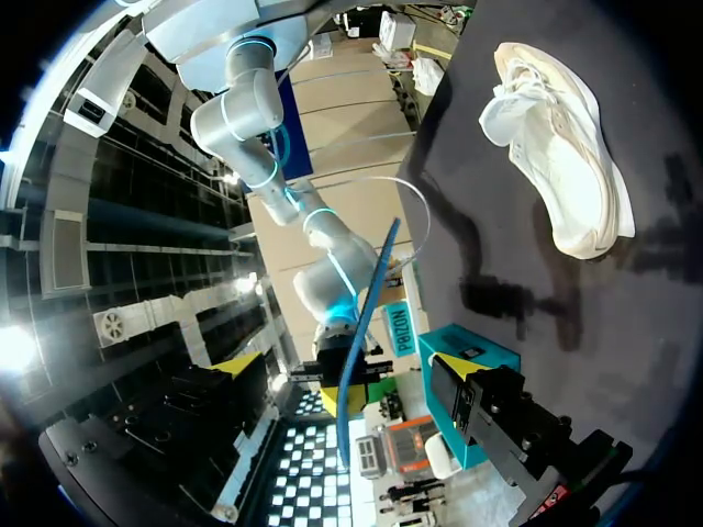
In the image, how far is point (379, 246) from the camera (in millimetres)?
2272

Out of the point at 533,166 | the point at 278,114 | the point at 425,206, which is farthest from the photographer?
the point at 425,206

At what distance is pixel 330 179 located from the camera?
2129 millimetres

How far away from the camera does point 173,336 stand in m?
3.90

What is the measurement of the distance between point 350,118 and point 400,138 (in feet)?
1.85

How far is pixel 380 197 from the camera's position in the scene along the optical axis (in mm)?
2170

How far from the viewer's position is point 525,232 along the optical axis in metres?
0.31

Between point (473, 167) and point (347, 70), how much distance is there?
256.9 centimetres

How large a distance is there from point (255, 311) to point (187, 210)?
3911 millimetres

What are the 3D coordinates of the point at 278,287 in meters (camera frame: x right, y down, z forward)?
(-0.730, 0.186, 2.311)

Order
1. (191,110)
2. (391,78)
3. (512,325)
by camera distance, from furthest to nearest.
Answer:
(191,110)
(391,78)
(512,325)

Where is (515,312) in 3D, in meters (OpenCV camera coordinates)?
(0.337, 0.088, 0.378)

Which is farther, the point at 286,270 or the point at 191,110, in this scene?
the point at 191,110

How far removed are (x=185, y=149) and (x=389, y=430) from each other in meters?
7.90

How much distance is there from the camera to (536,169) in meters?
0.17

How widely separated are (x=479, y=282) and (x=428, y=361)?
1.005ft

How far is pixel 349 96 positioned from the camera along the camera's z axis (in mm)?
2010

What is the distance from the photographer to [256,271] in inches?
275.82

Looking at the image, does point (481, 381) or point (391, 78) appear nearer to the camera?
point (481, 381)

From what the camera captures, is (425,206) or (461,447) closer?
(461,447)

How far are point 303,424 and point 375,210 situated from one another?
7608 millimetres

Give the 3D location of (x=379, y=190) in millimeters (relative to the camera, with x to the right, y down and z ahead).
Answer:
(292, -763, 2158)

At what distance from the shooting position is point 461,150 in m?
0.44
